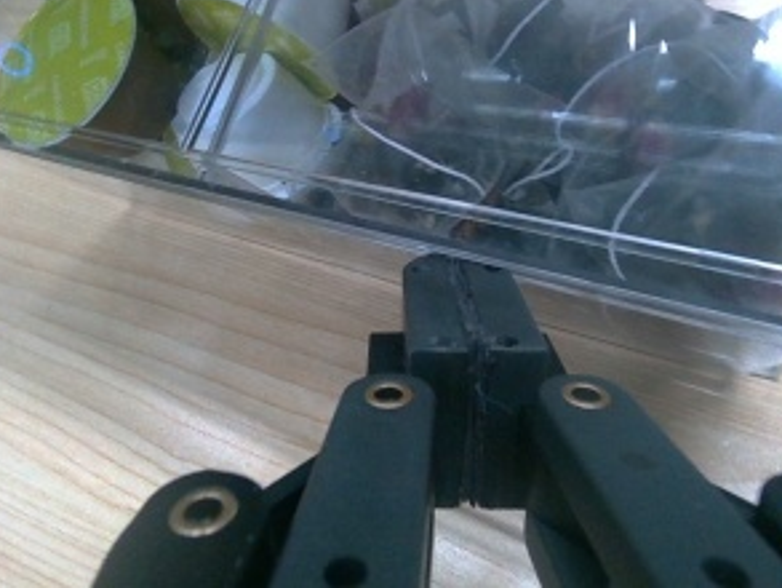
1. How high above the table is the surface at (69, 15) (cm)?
9.9 cm
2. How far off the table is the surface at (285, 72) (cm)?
7.5 cm
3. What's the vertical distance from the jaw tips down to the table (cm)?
6.7 cm
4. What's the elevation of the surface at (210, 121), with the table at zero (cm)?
7.3 cm
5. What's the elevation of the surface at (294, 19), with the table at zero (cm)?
8.8 cm
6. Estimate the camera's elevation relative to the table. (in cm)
15.5 cm
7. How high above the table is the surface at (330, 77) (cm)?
7.1 cm
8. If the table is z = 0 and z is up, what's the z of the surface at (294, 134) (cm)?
6.0 cm
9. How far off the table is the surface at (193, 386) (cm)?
0.0 cm
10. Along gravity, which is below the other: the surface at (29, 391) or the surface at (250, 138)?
the surface at (29, 391)
